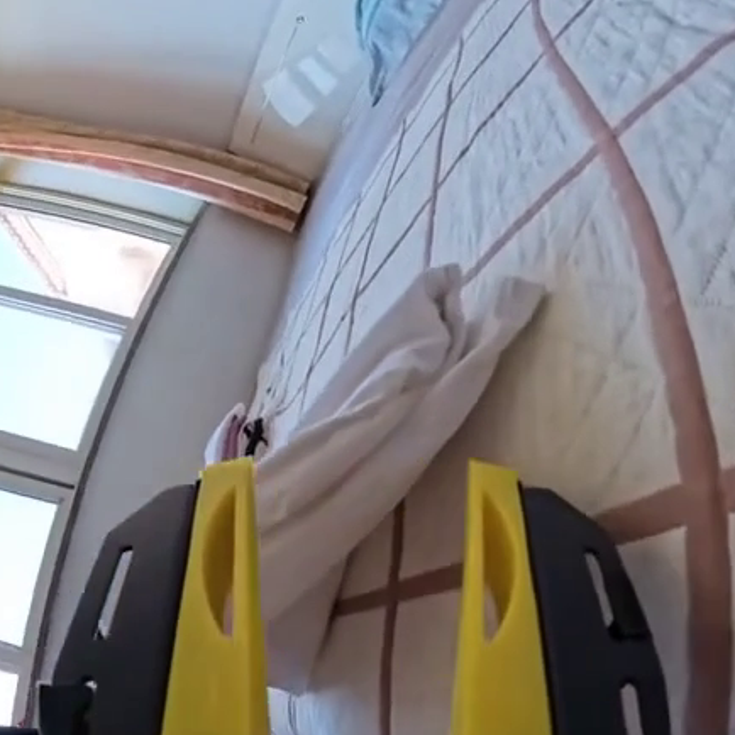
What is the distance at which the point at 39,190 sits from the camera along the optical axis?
212.7cm

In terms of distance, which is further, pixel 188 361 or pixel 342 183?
pixel 188 361

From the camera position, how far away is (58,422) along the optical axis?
164.4cm

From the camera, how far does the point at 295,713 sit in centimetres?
31.8

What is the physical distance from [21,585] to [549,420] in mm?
1841

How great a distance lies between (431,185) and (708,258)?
39.8 centimetres

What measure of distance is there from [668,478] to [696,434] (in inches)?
0.59

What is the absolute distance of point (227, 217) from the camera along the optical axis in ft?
7.369

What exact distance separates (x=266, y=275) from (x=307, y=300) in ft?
3.476

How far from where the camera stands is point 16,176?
2075 millimetres

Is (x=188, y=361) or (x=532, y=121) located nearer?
(x=532, y=121)

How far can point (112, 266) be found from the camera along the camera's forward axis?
2.115m

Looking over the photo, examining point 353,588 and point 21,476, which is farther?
point 21,476

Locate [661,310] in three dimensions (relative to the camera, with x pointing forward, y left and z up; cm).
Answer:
(14.4, -9.6, 2.5)

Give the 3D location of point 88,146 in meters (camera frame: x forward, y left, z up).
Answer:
(1.926, 1.221, 1.095)

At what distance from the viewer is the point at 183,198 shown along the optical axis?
88.72 inches

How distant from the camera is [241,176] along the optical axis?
2124 mm

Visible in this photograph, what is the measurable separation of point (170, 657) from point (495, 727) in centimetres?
5.3

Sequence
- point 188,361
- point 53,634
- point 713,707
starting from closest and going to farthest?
point 713,707 → point 53,634 → point 188,361

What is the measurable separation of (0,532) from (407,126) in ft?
5.819

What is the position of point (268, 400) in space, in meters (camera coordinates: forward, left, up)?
(1.118, 0.234, -0.072)

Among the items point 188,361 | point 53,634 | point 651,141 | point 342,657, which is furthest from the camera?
point 188,361

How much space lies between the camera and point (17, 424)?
1575mm
